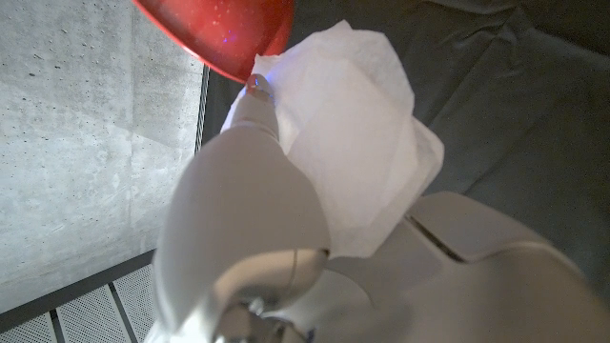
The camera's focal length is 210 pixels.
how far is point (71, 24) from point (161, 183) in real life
About 66.8 cm

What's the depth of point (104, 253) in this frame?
About 111.3 cm

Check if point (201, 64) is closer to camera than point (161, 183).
Yep

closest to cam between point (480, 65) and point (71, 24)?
Point (480, 65)

